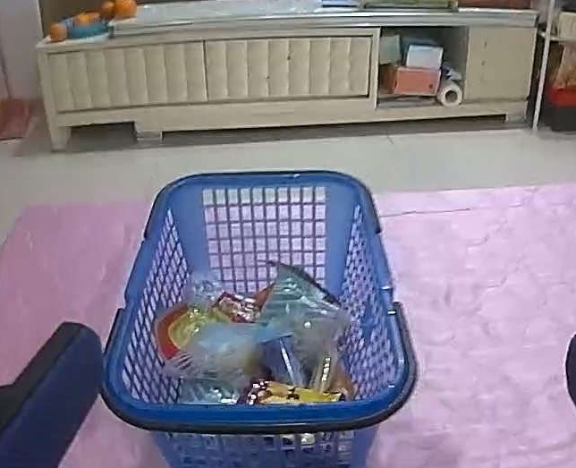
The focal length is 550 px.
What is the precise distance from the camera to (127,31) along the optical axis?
1558 millimetres

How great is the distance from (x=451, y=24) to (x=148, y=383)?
158.9 centimetres

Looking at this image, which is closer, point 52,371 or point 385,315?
point 52,371

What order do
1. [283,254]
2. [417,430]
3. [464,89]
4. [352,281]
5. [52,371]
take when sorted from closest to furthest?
[52,371], [417,430], [352,281], [283,254], [464,89]

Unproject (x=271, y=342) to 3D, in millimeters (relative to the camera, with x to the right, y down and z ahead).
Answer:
(-12, 77, 386)

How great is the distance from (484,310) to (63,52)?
5.066 feet

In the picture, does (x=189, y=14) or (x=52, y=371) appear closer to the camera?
(x=52, y=371)

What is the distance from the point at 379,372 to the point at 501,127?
5.538ft

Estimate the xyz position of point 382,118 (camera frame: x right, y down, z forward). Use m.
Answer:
(0.316, -0.385, 1.789)

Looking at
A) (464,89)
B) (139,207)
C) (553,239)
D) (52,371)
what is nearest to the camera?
(52,371)

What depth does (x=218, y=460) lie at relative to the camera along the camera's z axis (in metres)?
0.312

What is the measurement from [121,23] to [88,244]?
1.209 meters

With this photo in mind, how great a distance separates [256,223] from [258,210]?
0.043 feet

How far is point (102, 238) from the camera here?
60.9cm

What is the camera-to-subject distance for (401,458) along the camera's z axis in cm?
37.1

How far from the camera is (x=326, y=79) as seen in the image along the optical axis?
5.582 ft

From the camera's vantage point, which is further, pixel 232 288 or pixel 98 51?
pixel 98 51

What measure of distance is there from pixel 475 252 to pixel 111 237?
16.00 inches

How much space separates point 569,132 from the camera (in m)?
1.771

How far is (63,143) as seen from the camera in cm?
176.6

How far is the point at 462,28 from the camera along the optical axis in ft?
5.396

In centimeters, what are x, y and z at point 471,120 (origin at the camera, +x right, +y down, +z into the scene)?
(66.0, -40.1, 185.9)

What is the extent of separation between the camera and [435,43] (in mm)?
1697
